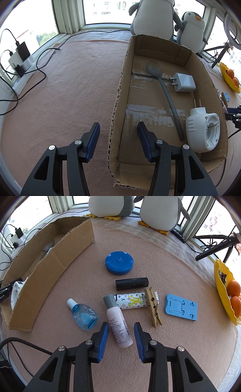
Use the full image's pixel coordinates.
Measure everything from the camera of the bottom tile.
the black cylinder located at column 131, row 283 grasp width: 15 mm
